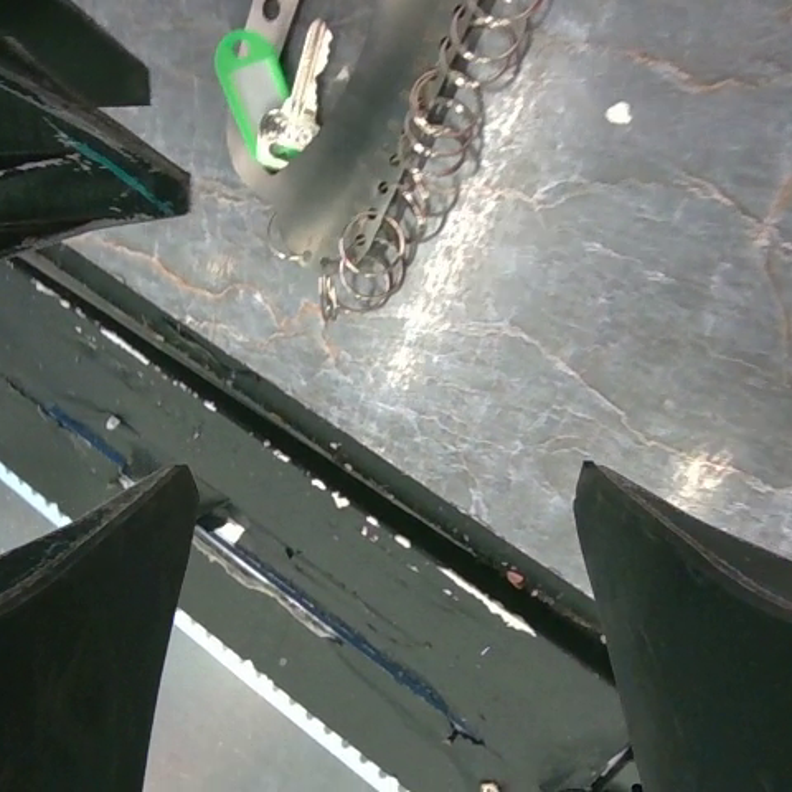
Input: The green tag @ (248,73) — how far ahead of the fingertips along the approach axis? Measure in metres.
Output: 0.171 m.
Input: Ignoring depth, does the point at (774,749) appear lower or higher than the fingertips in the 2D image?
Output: Lower.
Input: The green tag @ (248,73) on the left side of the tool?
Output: Yes.
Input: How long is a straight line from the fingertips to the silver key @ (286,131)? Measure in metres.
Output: 0.171 m.
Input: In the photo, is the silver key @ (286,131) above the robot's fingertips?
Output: Yes.
